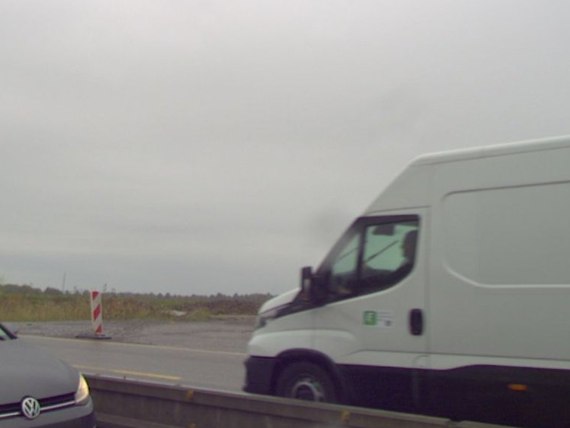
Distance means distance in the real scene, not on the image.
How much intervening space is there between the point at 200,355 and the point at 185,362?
1.36m

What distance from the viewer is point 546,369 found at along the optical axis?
5.93 meters

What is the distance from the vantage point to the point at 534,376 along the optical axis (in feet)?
19.6

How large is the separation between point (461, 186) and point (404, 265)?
784 millimetres

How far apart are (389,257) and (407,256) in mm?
167

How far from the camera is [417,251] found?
669 centimetres

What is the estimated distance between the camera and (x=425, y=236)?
6575mm

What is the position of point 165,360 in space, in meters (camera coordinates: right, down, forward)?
(-2.20, 2.59, 13.51)

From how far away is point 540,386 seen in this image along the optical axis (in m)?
5.95

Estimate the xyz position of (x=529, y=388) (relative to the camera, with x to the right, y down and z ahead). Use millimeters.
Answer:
(1825, 1294, 5970)

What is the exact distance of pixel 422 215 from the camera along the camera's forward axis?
257 inches

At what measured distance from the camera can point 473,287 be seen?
250 inches

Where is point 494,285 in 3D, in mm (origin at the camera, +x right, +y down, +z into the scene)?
(1635, 563, 6255)

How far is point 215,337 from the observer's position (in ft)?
65.6

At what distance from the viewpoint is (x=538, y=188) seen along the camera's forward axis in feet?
20.3
